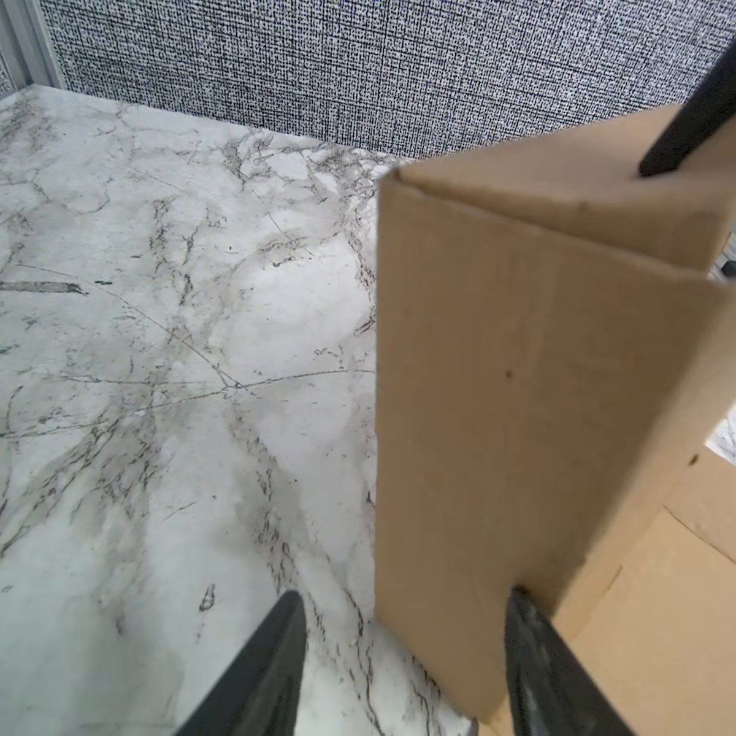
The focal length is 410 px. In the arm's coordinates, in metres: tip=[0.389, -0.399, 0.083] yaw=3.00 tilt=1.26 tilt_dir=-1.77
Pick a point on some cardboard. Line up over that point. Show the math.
Cardboard: at (567, 351)
Where the gripper would land: (365, 678)
Offset right in the image: about 0.015 m
Offset up in the image: about 0.015 m
Image right, in the arm's axes = (cos(yaw), sin(yaw)) = (cos(3.00), sin(3.00)) = (-0.990, 0.141)
Image up, in the arm's axes = (-sin(yaw), cos(yaw)) = (-0.141, -0.990)
Move = offset right * image right + offset up * image up = 0.015 * (-0.990, 0.141) + 0.015 * (-0.141, -0.990) = (-0.017, -0.013) m
New position = tip + move = (0.389, -0.399) + (-0.017, -0.013) = (0.372, -0.412) m
Distance to move = sqrt((-0.017)^2 + (-0.013)^2) = 0.021 m
Lined up before the move (within 0.02 m)? 0.021 >= 0.02, so no
